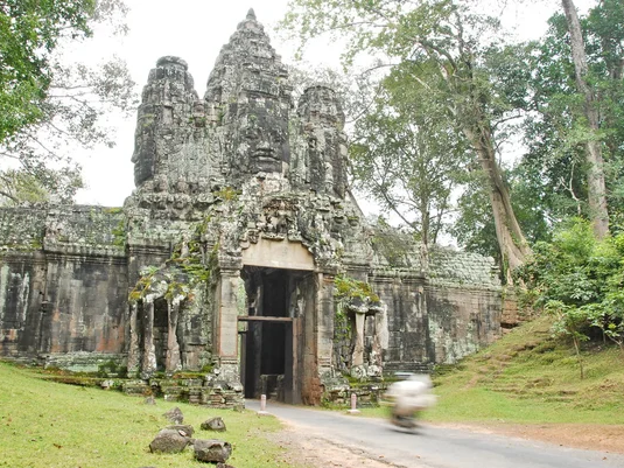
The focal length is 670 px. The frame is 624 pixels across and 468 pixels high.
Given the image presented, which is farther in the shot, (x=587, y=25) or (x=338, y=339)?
(x=587, y=25)

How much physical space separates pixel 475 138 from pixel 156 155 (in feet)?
43.5

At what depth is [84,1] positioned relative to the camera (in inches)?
716

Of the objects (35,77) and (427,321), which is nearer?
(35,77)

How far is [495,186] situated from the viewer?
2743 cm

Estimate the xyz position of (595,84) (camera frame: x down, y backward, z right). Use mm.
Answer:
(-5627, -25229, 10680)

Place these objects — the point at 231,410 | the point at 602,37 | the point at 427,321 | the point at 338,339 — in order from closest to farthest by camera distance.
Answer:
the point at 231,410, the point at 338,339, the point at 427,321, the point at 602,37

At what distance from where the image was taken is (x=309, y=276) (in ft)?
57.0

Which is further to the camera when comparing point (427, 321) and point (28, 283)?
point (427, 321)

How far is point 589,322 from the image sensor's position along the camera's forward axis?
18858 mm

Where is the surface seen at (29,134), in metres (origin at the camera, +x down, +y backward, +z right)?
(-3.47, -23.25, -9.88)

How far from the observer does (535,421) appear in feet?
44.5

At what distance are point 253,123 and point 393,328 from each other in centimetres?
799

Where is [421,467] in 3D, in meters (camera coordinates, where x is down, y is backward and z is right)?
(2.72, -7.78, 1.28)

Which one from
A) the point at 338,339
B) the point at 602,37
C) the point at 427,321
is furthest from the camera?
the point at 602,37

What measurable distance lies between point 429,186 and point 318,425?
20.2 metres

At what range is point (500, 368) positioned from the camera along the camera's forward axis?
65.9ft

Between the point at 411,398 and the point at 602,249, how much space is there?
976 centimetres

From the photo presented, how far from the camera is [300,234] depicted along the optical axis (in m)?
16.9

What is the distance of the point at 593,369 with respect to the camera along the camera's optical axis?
16.7 metres

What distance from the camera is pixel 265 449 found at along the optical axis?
352 inches

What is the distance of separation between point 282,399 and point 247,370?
4001 mm

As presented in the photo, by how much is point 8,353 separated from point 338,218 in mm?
10405
